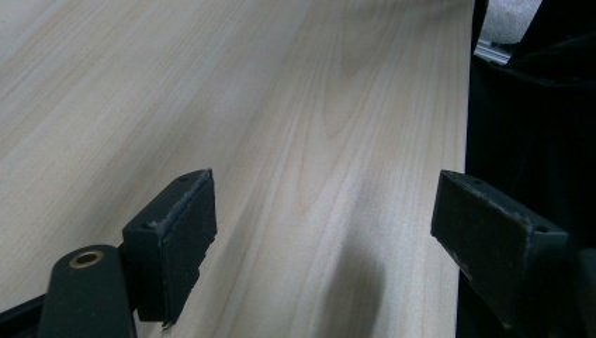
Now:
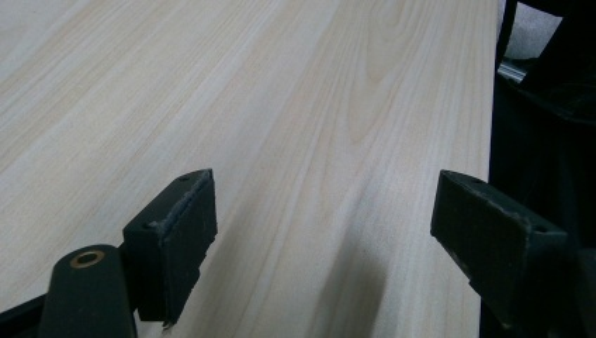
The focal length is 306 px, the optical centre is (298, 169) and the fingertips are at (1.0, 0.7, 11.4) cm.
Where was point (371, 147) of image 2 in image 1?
[348, 140]
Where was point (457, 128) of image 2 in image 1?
[433, 117]
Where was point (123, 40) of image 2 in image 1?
[95, 46]
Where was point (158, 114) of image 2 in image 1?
[133, 119]
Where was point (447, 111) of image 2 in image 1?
[423, 101]
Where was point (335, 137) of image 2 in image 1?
[311, 132]
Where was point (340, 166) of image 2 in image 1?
[317, 161]
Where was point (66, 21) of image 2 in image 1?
[37, 30]
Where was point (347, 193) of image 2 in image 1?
[324, 188]
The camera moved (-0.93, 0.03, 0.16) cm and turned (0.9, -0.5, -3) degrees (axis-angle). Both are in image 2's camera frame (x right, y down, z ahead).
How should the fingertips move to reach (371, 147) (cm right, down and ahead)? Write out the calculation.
In image 1: (348, 140)
Lens distortion: small
Without the rotation = (348, 140) rotated by (-0.9, 0.5, 3) degrees = (352, 148)
Shift in x = 352 − 371 = -19 px
Pixels from centre = 352 − 298 = 54 px
Depth = (focal length × move right − pixels from centre × move ahead) / shift = (306 × (-0.93) − 54 × 0.16) / (-19) = (-284.58 − 8.64) / (-19) = -293.22 / (-19) = 15.4 cm
Right of the camera = (x − centre x) × depth / focal length = (371 − 298) × 15.4 / 306 = 3.7 cm
Down from the camera = (y − centre y) × depth / focal length = (147 − 169) × 15.4 / 306 = -1.1 cm
From the fingertips = (right, down, depth) − fingertips = (3.7, -1.1, 15.4) − (1.0, 0.7, 11.4) = (2.7, -1.8, 4.0) cm
If I closed now, would that point be between the fingertips? no
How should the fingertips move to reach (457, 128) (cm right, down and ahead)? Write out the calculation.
In image 1: (433, 117)
Lens distortion: small
Without the rotation = (433, 117) rotated by (-0.9, 0.5, 3) degrees = (438, 129)
Shift in x = 438 − 457 = -19 px
Pixels from centre = 438 − 298 = 140 px
Depth = (focal length × move right − pixels from centre × move ahead) / shift = (306 × (-0.93) − 140 × 0.16) / (-19) = (-284.58 − 22.4) / (-19) = -306.98 / (-19) = 16.2 cm
Right of the camera = (x − centre x) × depth / focal length = (457 − 298) × 16.2 / 306 = 8.4 cm
Down from the camera = (y − centre y) × depth / focal length = (128 − 169) × 16.2 / 306 = -2.2 cm
From the fingertips = (right, down, depth) − fingertips = (8.4, -2.2, 16.2) − (1.0, 0.7, 11.4) = (7.4, -2.9, 4.8) cm
If I closed now, would that point be between the fingertips? no
